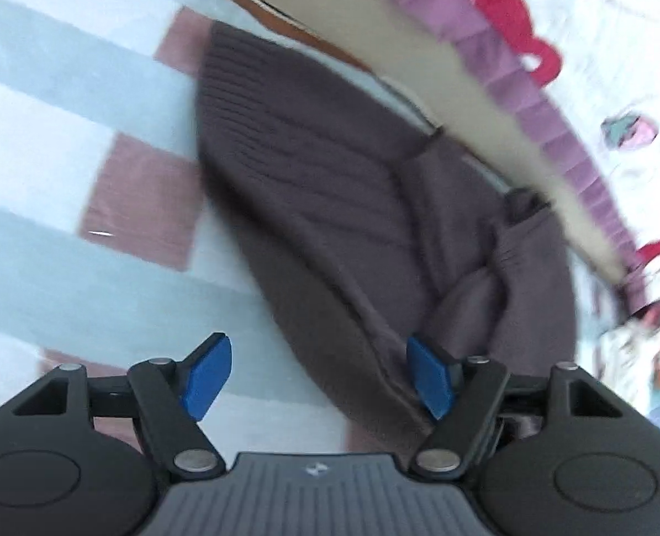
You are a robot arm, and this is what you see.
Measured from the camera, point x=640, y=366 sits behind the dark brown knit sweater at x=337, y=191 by 343 mm.
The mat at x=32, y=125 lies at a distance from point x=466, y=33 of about 304 mm.
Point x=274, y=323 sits 238 mm from the camera.
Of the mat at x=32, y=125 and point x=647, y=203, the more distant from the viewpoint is point x=647, y=203.
